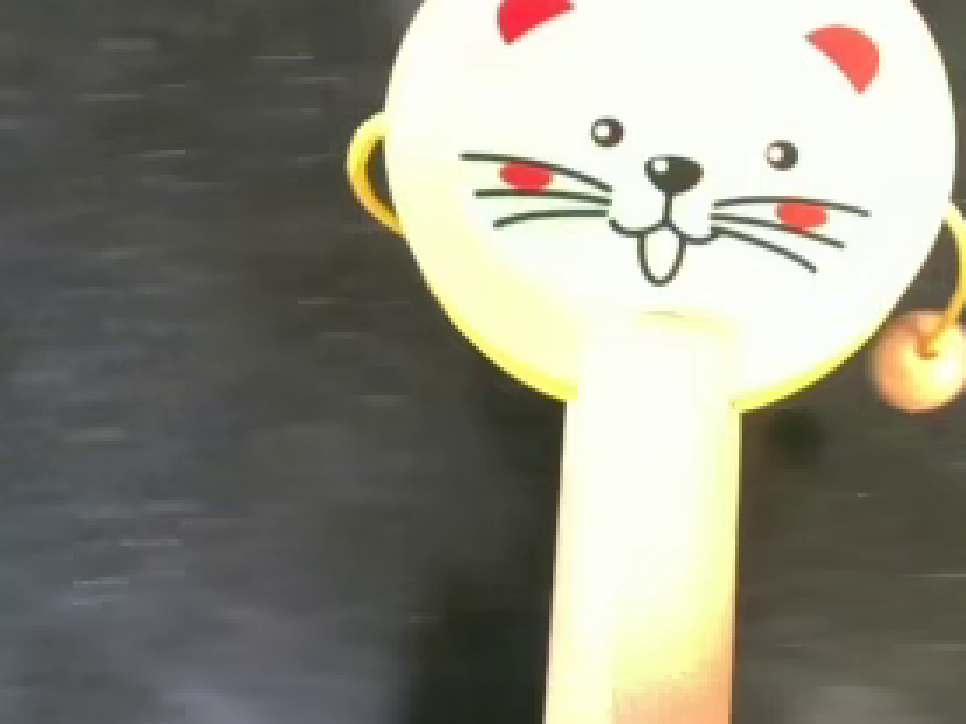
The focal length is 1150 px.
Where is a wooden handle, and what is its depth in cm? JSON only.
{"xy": [652, 424], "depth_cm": 9.3}
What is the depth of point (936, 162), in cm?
10.3
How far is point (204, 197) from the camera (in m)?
0.166
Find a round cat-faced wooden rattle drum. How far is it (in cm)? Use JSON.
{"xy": [659, 127], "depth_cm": 9.9}
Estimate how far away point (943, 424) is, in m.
0.171
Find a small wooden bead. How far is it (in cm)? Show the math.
Position in the image: (918, 375)
Endpoints: (924, 313), (924, 410)
Apparent size = 410 - 313 = 97 px
Real size: about 1.5 cm
Depth = focal length * real size / apparent size = 1150 * 1.5 / 97 = 17.8 cm
